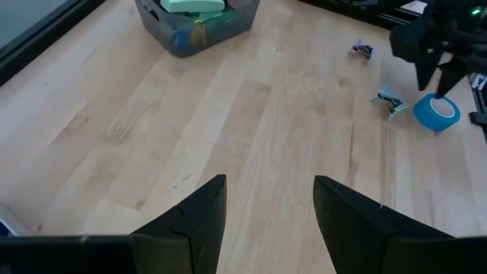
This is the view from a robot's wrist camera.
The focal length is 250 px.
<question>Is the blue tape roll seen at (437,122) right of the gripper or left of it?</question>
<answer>right</answer>
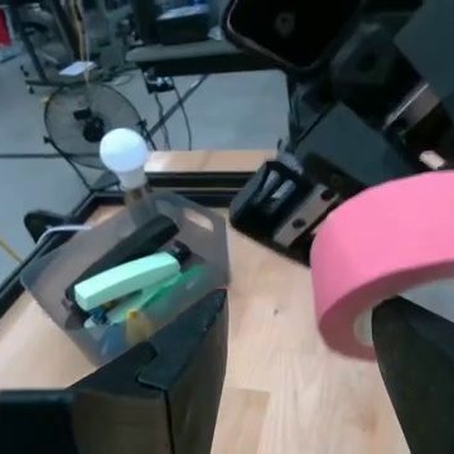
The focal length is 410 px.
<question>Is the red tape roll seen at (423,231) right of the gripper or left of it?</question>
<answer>right</answer>
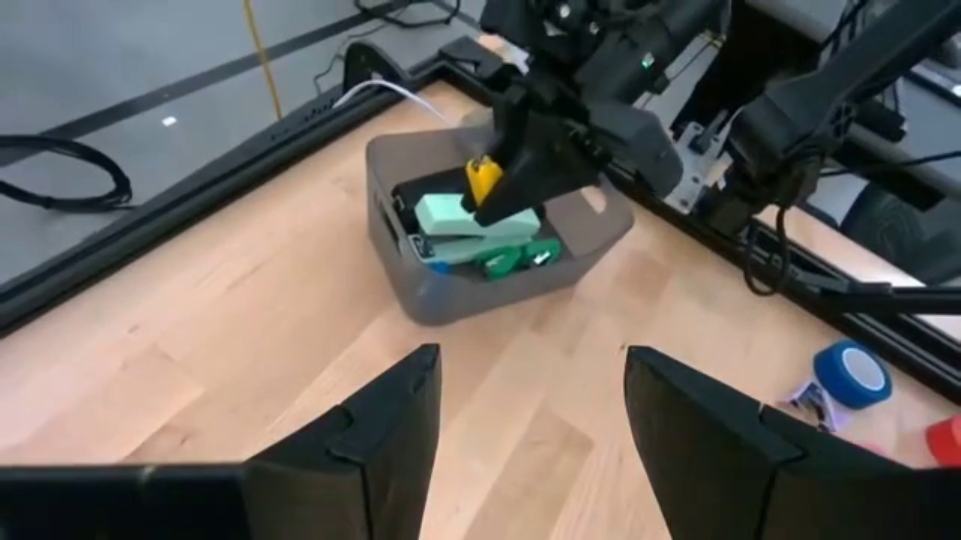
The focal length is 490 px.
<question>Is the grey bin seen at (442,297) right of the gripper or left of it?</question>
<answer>left</answer>
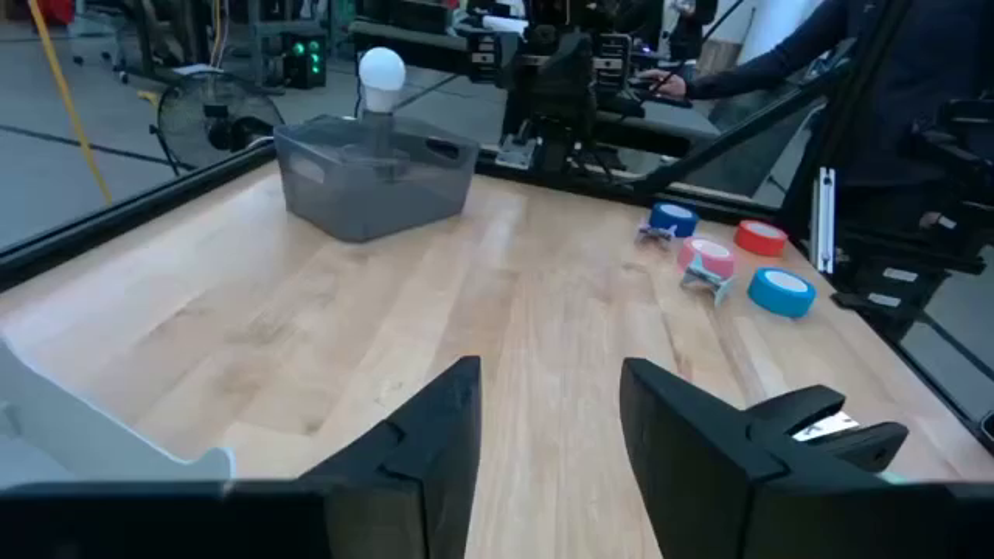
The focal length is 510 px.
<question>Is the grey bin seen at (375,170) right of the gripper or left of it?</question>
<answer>left</answer>
